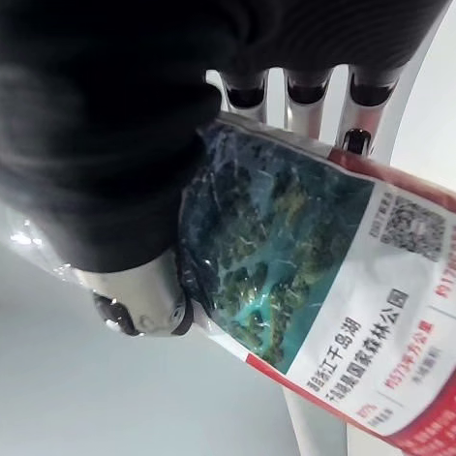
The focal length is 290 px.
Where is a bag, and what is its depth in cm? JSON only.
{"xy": [401, 303], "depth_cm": 6.7}
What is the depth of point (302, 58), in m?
0.063
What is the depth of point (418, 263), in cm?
6.7
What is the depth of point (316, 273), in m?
0.070
